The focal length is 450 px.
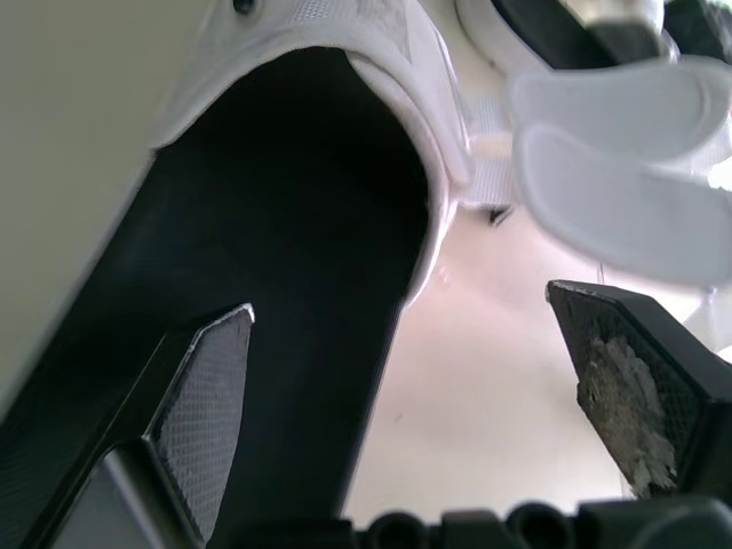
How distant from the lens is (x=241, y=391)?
3.75 inches

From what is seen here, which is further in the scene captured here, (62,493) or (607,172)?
(607,172)

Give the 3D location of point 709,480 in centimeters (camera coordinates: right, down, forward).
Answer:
(4.7, 2.8, 6.1)

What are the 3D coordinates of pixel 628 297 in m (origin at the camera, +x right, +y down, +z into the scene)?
(0.046, 0.004, 0.079)

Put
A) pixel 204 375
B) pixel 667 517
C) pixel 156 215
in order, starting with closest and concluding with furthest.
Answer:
1. pixel 667 517
2. pixel 204 375
3. pixel 156 215

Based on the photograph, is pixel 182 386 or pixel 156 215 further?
pixel 156 215

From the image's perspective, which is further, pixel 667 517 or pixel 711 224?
pixel 711 224

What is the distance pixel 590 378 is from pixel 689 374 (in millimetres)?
25

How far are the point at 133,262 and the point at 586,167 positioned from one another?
138 mm

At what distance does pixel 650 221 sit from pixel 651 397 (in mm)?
94

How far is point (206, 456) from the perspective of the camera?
0.242 feet

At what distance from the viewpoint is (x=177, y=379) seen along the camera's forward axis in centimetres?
6.6

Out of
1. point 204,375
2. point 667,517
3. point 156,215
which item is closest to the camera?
point 667,517

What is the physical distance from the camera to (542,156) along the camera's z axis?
0.473 feet

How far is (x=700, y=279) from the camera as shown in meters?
0.131

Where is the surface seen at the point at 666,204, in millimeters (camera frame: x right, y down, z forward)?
(98, -24, 145)

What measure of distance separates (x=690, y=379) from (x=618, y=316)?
1.6cm

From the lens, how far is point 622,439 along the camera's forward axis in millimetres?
75

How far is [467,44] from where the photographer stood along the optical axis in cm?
26.6

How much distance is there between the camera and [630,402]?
7.2 centimetres

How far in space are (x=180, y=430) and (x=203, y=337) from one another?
0.016m

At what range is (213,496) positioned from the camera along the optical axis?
76mm
